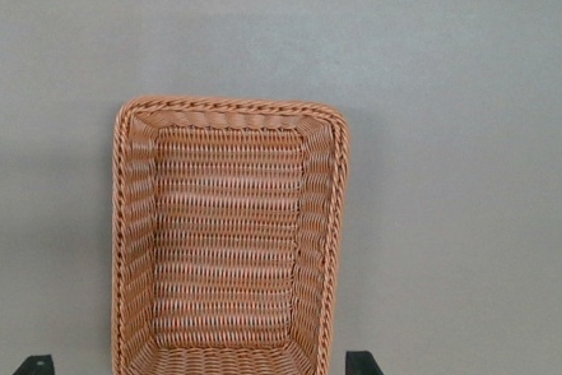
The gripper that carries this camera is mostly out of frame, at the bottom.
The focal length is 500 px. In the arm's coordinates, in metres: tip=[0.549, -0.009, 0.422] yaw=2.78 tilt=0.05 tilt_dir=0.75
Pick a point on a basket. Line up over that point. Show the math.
Basket: at (228, 195)
Where the gripper would land: (228, 176)
Error right in the picture ≈ 0.001 m
Error up in the picture ≈ -0.022 m
Picture right, in the arm's axes = (cos(yaw), sin(yaw)) = (cos(2.78), sin(2.78)) = (-0.935, 0.354)
Picture up, in the arm's axes = (-sin(yaw), cos(yaw)) = (-0.354, -0.935)
Move = error right · picture right + error up · picture up = 0.001 · (-0.935, 0.354) + (-0.022) · (-0.354, -0.935) = (0.007, 0.021) m
Goal = tip + move = (0.549, -0.009) + (0.007, 0.021) = (0.556, 0.012) m
Length of the move = √(0.007² + 0.021²) = 0.022 m
Lined up before moving (within 0.02 m)? 0.022 ≥ 0.02, so no
